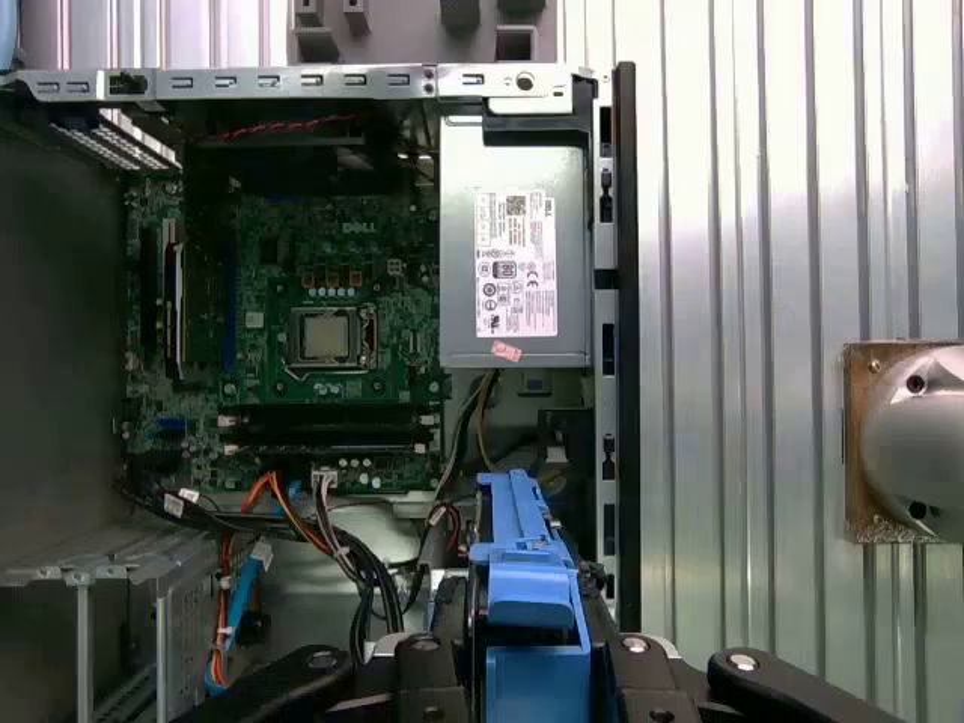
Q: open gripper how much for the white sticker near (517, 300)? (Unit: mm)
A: Approx. 41 millimeters
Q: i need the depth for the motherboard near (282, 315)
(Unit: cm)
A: Approx. 45.6 centimeters
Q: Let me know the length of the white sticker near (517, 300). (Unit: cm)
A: Approx. 7.7 centimeters
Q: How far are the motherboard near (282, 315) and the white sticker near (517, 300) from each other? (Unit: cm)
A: Approx. 22.1 centimeters
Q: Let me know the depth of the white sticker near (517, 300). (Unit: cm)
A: Approx. 31.6 centimeters
